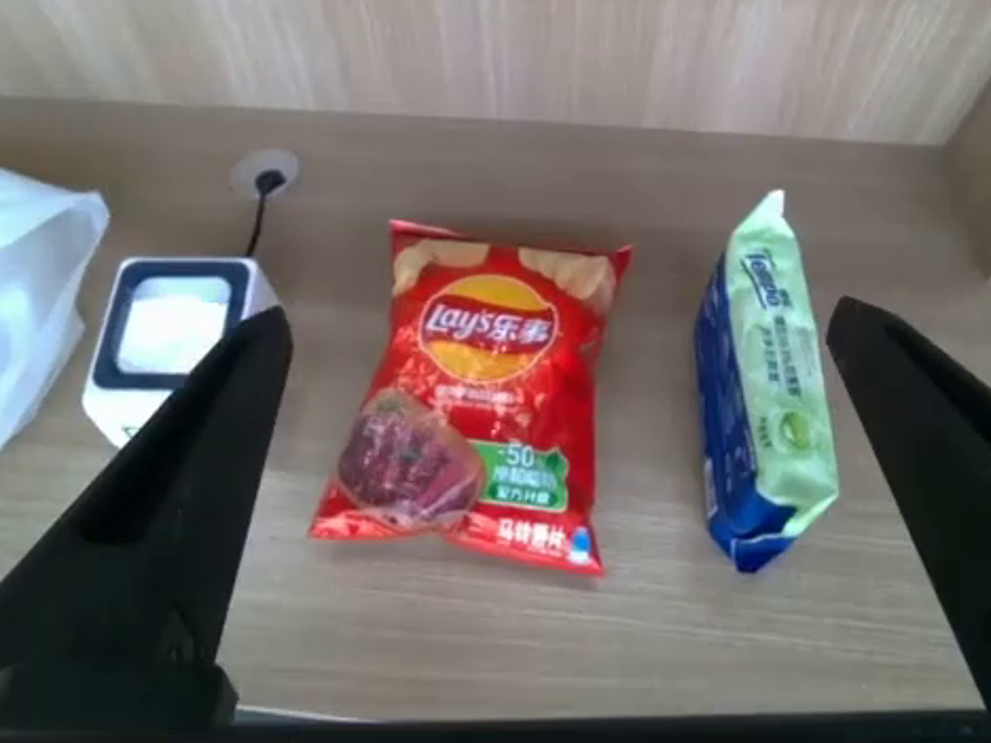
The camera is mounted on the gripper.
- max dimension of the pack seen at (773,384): 0.206 m
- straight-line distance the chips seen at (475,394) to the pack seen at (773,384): 0.162 m
